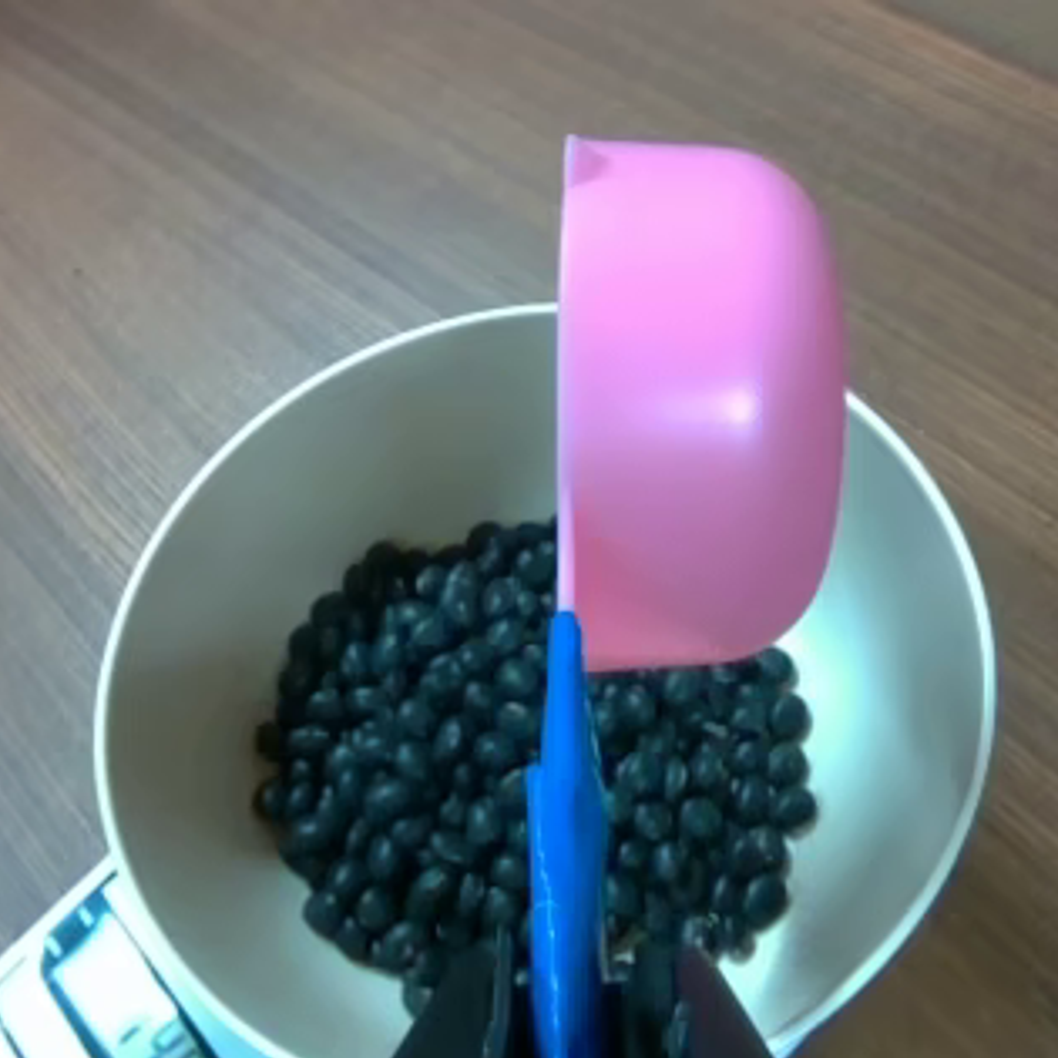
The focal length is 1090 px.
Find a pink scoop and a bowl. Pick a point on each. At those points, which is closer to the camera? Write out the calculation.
Pink scoop: at (703, 340), depth ≈ 13.0 cm
Bowl: at (394, 451), depth ≈ 25.8 cm
Compare the depths: 13.0 < 25.8
Closer to the camera: pink scoop
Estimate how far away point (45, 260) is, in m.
0.427
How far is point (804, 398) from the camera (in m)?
0.132
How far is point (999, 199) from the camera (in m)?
0.385
